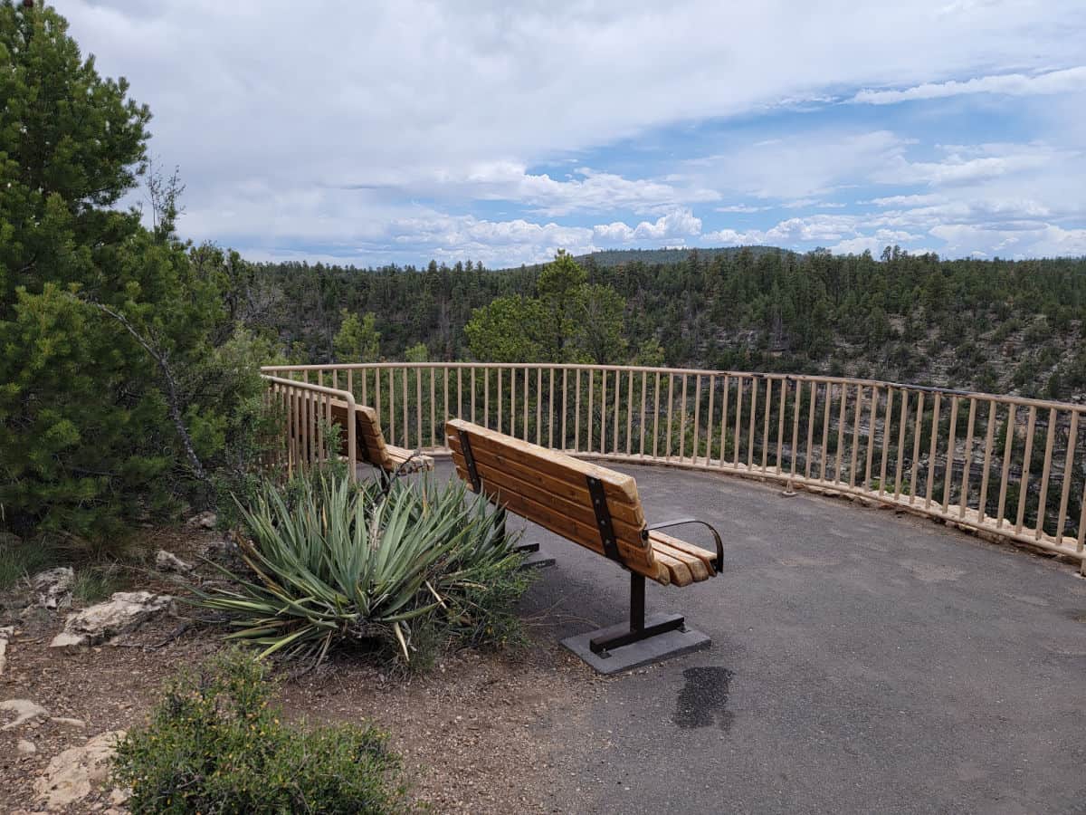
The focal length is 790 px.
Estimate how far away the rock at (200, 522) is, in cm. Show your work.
Edge pixels: (187, 520), (217, 521)
Actual span ≈ 21.1 cm
Span in pixels = sqrt((217 - 187)^2 + (521 - 520)^2) = 30 px
Depth = focal length * actual span / span in pixels = 790 * 21.1 / 30 = 555.6 cm
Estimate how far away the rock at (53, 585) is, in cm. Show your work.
Edge pixels: (31, 586), (73, 586)
Actual span ≈ 21.4 cm
Span in pixels = 73 - 31 = 42 px
Depth = focal length * actual span / span in pixels = 790 * 21.4 / 42 = 402.5 cm
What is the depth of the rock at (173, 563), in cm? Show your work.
Edge pixels: (155, 555), (192, 569)
Actual span ≈ 22.6 cm
Span in pixels = sqrt((192 - 155)^2 + (569 - 555)^2) = 40 px
Depth = focal length * actual span / span in pixels = 790 * 22.6 / 40 = 446.4 cm
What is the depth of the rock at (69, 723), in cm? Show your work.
Edge pixels: (48, 717), (86, 725)
Actual span ≈ 13.9 cm
Span in pixels = sqrt((86 - 48)^2 + (725 - 717)^2) = 39 px
Depth = focal length * actual span / span in pixels = 790 * 13.9 / 39 = 281.6 cm
